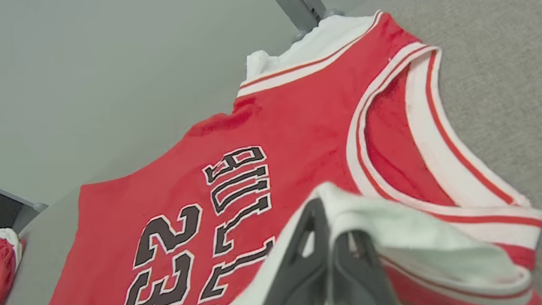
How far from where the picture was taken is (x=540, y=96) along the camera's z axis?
173 millimetres

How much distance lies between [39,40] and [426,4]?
0.72m

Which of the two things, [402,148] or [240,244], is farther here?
[240,244]

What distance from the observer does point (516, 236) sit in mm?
141

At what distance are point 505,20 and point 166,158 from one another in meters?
0.33

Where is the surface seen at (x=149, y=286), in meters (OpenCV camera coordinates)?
(-0.094, 0.104, 0.295)

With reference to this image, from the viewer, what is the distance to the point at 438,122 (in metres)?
0.20

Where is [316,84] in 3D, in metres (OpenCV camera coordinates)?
(0.037, -0.056, 0.306)

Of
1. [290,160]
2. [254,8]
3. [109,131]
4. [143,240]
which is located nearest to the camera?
[290,160]

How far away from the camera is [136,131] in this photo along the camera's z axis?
0.92 metres

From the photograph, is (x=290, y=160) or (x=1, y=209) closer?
(x=290, y=160)

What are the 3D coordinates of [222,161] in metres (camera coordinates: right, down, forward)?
(-0.040, 0.008, 0.325)

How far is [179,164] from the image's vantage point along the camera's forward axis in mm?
376

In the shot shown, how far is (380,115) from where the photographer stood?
23.2 centimetres

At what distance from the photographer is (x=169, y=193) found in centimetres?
35.5

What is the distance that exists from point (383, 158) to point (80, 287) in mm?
318

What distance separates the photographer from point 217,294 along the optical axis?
9.38 inches

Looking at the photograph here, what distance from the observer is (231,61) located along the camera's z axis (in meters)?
0.75

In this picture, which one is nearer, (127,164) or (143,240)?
(143,240)

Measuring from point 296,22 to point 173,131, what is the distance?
340 millimetres

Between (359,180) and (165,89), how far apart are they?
2.231 ft

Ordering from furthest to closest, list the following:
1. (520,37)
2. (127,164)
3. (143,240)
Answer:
(127,164) > (143,240) > (520,37)

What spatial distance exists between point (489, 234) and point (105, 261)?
0.34 meters
